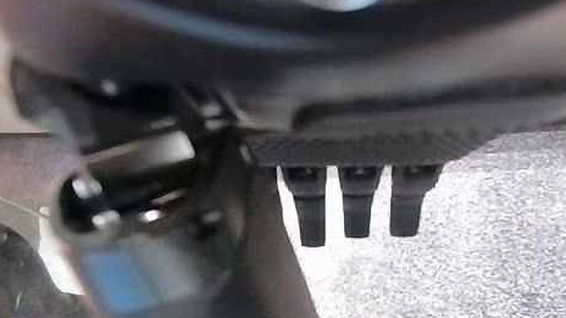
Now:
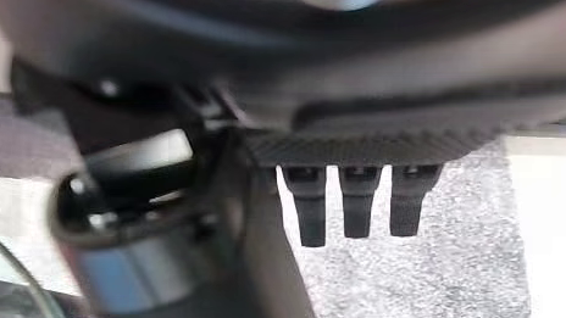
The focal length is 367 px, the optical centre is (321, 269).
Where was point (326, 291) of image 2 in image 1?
[392, 302]
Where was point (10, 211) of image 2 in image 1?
hidden
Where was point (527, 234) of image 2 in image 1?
out of view
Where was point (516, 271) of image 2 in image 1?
out of view
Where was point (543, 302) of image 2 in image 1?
out of view
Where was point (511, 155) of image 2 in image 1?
out of view
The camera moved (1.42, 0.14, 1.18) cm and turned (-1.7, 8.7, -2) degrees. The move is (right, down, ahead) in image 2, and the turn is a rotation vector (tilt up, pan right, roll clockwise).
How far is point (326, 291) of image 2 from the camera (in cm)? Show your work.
Same point in image 1: (392, 302)
Lens distortion: small
With the camera's turn undone = (392, 302) rotated by (1.7, -8.7, 2) degrees = (334, 292)
Disparity in x = 334 - 326 = 8 px, too small to triangulate
Depth ~ 58.3 cm
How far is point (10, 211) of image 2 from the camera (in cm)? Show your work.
Same point in image 1: hidden, so can't triangulate
Depth ~ 60.1 cm
